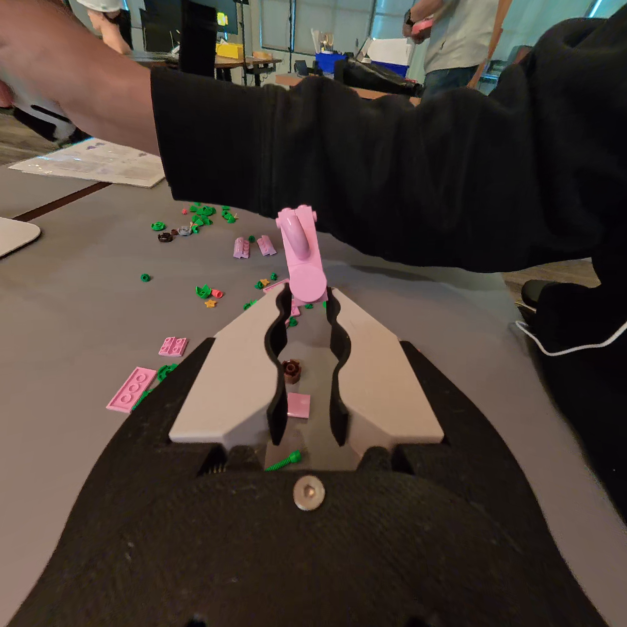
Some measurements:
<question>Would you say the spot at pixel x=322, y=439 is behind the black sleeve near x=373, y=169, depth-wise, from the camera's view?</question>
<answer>No.</answer>
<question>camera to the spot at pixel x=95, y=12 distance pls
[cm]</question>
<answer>182.6</answer>
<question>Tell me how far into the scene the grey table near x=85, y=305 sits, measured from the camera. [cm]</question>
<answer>23.4</answer>
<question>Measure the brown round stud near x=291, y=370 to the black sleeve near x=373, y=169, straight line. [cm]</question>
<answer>17.9</answer>
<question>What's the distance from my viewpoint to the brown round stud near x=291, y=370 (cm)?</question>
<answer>19.7</answer>
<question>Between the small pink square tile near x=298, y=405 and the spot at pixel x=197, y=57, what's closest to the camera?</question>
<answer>small pink square tile near x=298, y=405</answer>
